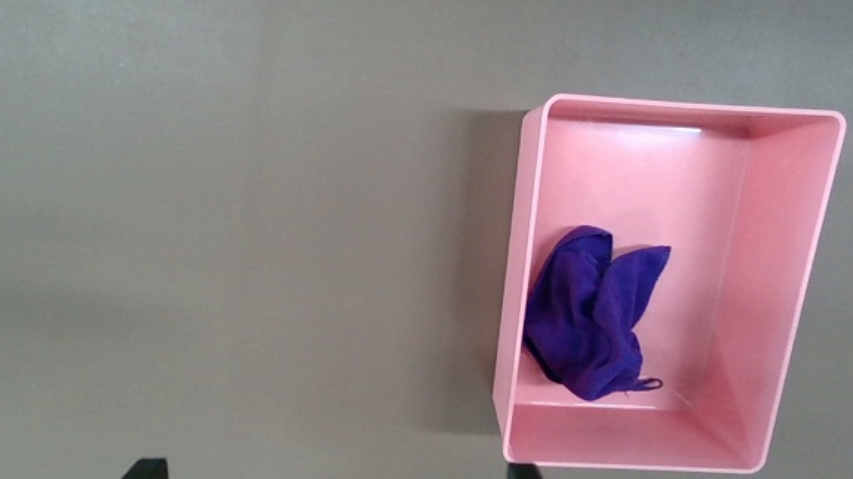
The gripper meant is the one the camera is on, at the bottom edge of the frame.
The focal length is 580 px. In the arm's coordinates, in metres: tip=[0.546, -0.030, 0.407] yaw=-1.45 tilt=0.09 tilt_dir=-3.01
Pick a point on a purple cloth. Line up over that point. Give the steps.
Purple cloth: at (588, 301)
Where the gripper would land: (366, 240)
Offset right in the image ≈ 0.208 m
Offset up in the image ≈ -0.053 m
Image right, in the arm's axes = (cos(yaw), sin(yaw)) = (cos(-1.45), sin(-1.45)) = (0.121, -0.993)
Image up, in the arm's axes = (-sin(yaw), cos(yaw)) = (0.993, 0.121)
Move = offset right * image right + offset up * image up = 0.208 * (0.121, -0.993) + (-0.053) * (0.993, 0.121) = (-0.027, -0.213) m
Target = tip + move = (0.546, -0.030) + (-0.027, -0.213) = (0.519, -0.243) m
Length of the move = sqrt((-0.027)^2 + (-0.213)^2) = 0.215 m
Lined up before moving (within 0.02 m)? 0.215 >= 0.02, so no
